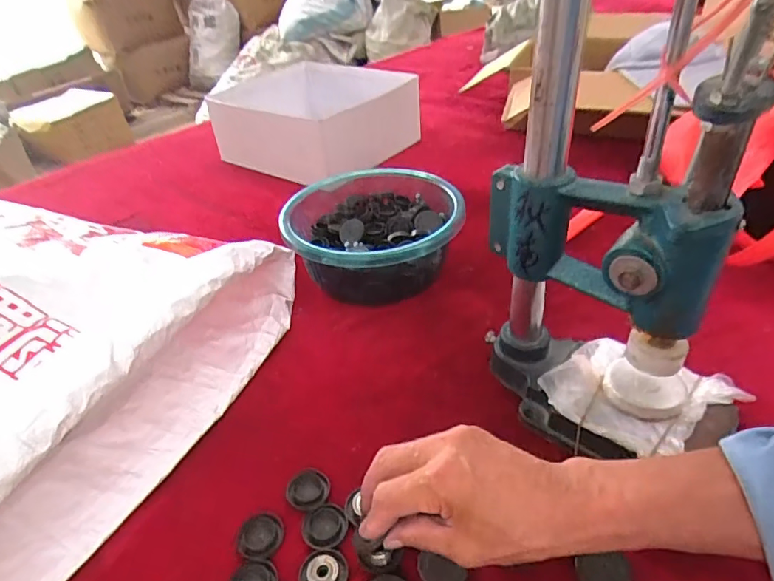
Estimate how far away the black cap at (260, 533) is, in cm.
36.7
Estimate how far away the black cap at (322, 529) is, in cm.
36.9
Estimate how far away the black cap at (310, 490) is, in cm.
39.1
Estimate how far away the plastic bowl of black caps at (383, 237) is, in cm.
61.2
